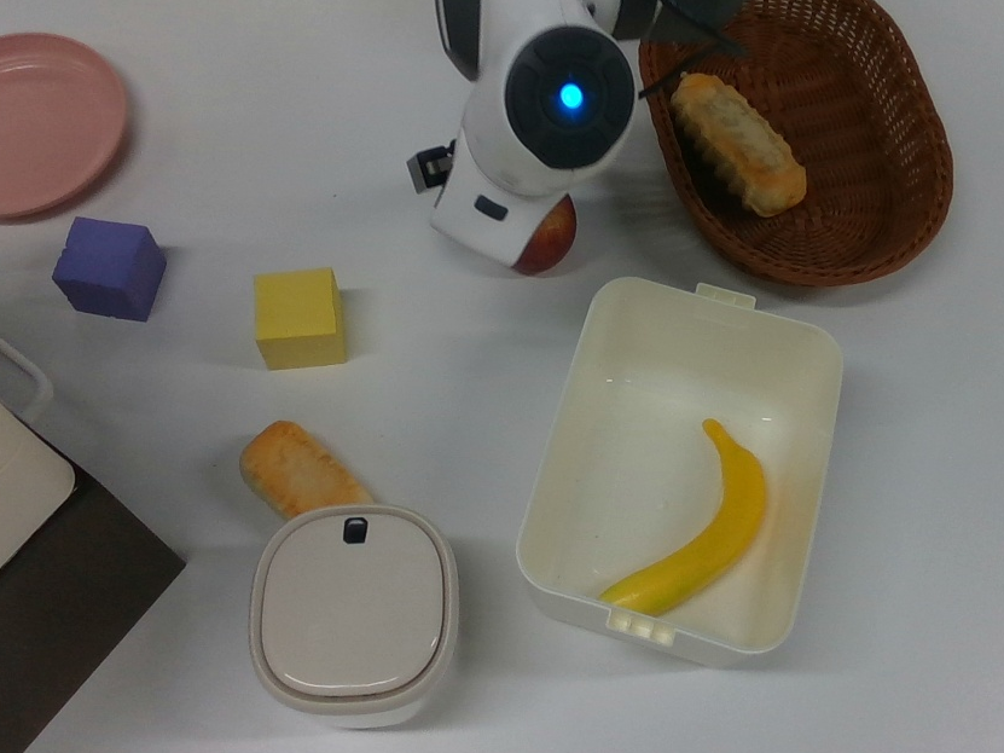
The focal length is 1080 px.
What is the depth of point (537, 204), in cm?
69.3
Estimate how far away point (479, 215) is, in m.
0.695
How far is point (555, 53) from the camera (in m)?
0.543
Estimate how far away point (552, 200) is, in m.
0.693
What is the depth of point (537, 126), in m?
0.551
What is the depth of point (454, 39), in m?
0.593
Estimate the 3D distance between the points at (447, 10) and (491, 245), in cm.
16.5
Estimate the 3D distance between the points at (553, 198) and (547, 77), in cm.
15.3
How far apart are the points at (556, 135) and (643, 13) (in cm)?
10.3
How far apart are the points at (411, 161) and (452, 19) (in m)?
0.237
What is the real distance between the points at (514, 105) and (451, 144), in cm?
28.1
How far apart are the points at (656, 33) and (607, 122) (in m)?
0.095
